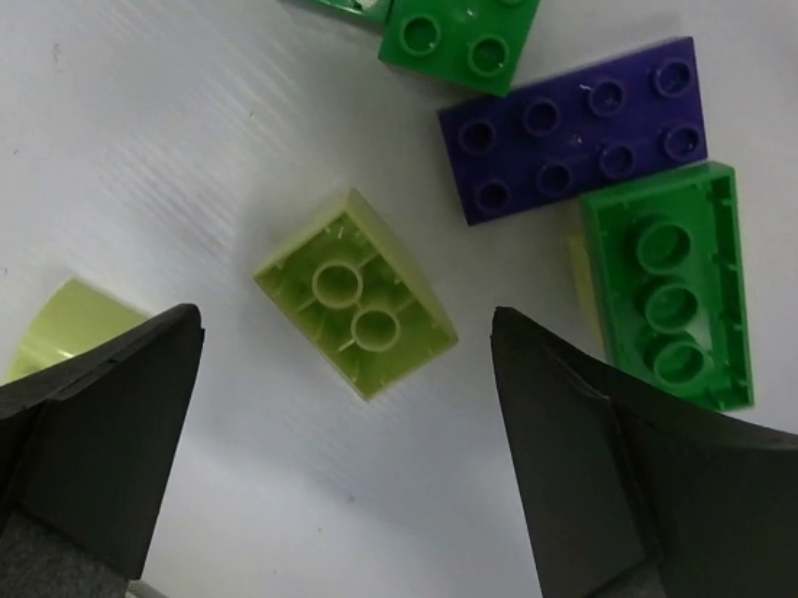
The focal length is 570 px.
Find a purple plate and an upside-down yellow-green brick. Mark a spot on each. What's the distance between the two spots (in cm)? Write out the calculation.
Purple plate: at (572, 131), depth ≈ 14.2 cm
Upside-down yellow-green brick: at (354, 299), depth ≈ 14.7 cm
Offset in the image plane ≈ 6.9 cm
Depth offset = 14.7 − 14.2 = 0.5 cm
Total distance = √(offset in the image plane² + depth offset²) = √(6.9² + 0.5²) = 6.9 cm
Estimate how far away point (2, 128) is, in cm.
15.8
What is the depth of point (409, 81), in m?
0.15
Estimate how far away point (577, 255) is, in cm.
15.4
